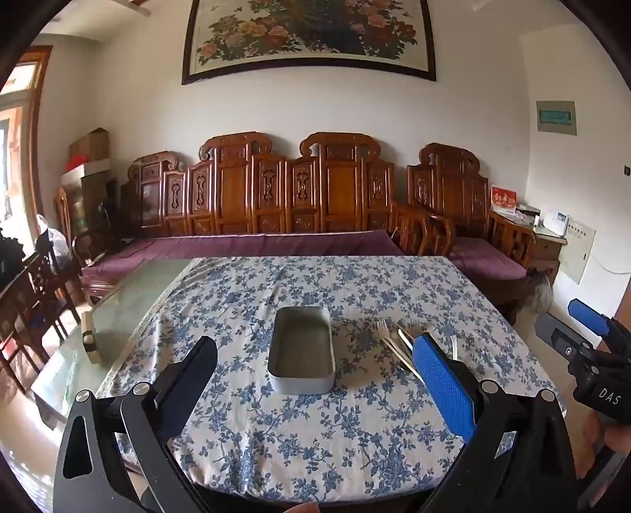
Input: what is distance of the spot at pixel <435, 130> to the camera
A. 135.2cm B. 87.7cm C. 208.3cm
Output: A. 135.2cm
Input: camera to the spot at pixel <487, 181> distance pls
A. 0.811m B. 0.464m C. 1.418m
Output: C. 1.418m
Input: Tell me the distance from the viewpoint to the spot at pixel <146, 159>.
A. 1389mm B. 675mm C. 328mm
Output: A. 1389mm
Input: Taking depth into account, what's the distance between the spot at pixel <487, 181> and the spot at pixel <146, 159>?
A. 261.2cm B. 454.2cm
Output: A. 261.2cm
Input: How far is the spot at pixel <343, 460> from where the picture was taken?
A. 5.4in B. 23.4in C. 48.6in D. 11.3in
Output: D. 11.3in
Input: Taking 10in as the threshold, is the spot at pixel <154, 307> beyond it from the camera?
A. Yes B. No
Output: A. Yes
